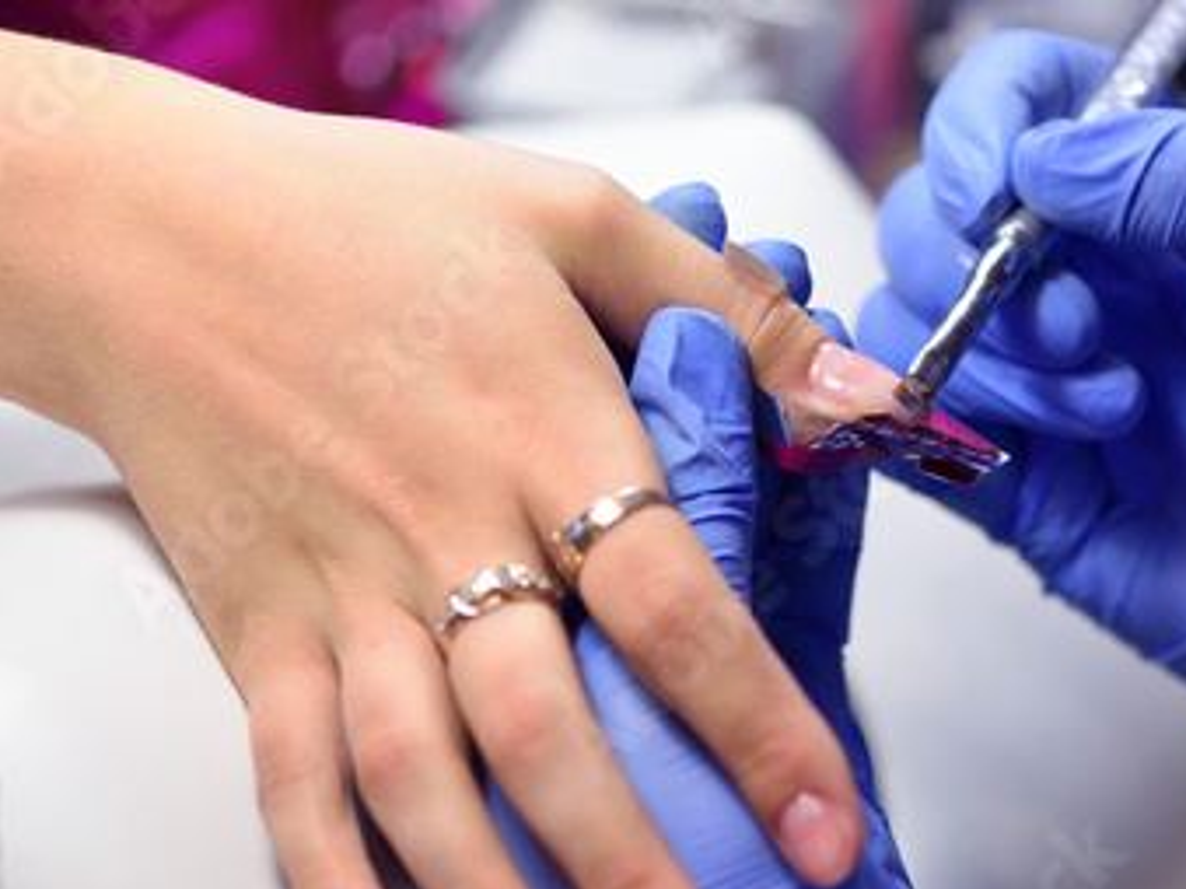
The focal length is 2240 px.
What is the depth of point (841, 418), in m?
0.345
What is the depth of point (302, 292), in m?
0.352
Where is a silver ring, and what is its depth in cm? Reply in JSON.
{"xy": [491, 596], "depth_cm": 33.4}
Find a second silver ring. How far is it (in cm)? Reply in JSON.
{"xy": [596, 526], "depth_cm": 33.1}
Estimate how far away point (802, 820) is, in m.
0.317
